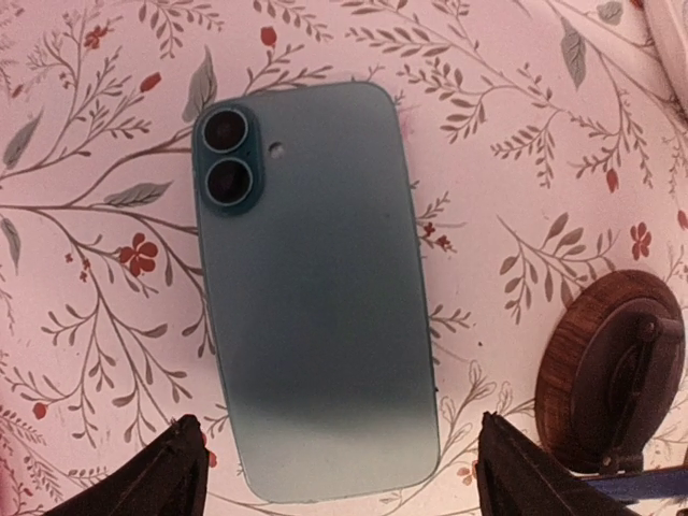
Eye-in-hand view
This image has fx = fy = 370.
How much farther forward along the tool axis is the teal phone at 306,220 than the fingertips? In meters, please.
0.050m.
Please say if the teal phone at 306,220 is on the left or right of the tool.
Left.
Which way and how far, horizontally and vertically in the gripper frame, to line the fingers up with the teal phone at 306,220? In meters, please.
0.012m left, 0.045m up.
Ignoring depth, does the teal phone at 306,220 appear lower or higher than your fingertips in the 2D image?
Higher.
